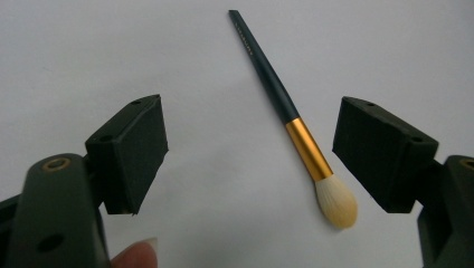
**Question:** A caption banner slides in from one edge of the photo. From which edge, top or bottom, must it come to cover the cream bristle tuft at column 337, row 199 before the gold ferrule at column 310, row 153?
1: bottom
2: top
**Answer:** 1

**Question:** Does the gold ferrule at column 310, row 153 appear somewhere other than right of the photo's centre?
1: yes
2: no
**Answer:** 2

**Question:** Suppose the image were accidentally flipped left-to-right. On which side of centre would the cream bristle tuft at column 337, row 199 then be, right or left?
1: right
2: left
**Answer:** 2

